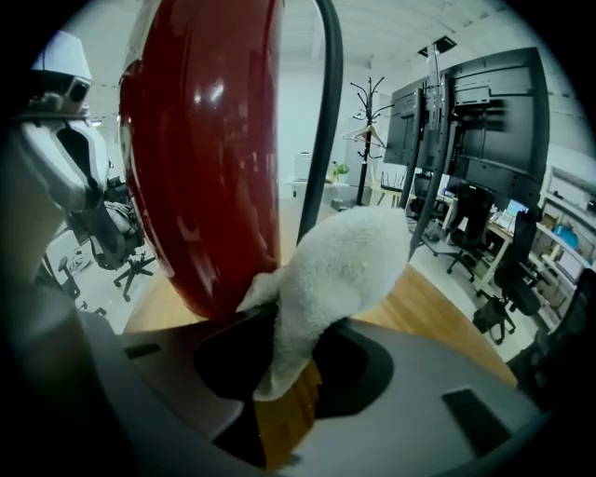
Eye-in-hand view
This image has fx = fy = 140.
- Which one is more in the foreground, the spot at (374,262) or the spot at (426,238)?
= spot at (374,262)
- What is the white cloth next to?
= A shiny red cylinder
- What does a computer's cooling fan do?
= It moves air to carry heat away from the computer's parts.
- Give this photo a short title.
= Gripper with white cloth by red cylinder
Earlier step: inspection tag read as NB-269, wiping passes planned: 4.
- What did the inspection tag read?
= The inspection tag read NB-269.
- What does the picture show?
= A gripper holds a white cloth beside a shiny red cylinder with a black hose, in an office with desk chairs, large screens and a coat rack.
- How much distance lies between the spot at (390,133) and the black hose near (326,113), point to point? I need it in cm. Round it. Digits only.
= 140
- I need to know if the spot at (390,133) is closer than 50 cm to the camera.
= no
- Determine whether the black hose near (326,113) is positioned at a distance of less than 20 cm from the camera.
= yes
